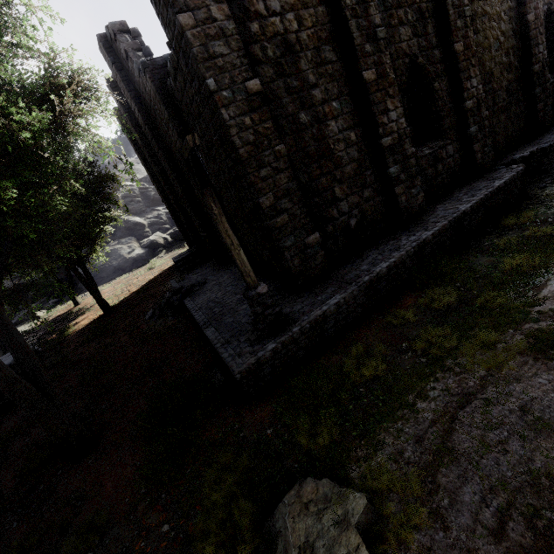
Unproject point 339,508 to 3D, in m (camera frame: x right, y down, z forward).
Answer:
(0.79, 2.95, 3.56)

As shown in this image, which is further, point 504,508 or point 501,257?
point 501,257

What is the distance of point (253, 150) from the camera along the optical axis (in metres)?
7.40

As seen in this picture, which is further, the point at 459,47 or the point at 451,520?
the point at 459,47

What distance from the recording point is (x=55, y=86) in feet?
25.4

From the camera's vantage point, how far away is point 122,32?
12.6 m

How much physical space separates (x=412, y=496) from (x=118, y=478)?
5.83m

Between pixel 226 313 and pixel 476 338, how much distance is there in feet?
23.8

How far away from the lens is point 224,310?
404 inches

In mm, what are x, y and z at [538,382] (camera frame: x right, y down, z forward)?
(3890, 1567, 4163)

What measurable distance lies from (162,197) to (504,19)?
23216mm

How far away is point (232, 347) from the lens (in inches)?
296

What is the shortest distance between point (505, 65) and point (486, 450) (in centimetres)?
1591

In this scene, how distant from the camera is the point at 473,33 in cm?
1048

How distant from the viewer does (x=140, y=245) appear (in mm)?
31940

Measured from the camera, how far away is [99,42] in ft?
45.6

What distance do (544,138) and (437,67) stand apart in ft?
22.2

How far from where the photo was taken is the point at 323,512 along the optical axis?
361cm

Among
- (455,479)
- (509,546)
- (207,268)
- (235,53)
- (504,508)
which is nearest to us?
(509,546)

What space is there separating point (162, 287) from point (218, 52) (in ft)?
49.6

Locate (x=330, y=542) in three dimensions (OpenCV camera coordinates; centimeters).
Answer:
(62, 309, 325)

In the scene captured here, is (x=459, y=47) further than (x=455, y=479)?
Yes

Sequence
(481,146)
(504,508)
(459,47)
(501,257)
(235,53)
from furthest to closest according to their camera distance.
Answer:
1. (481,146)
2. (459,47)
3. (501,257)
4. (235,53)
5. (504,508)
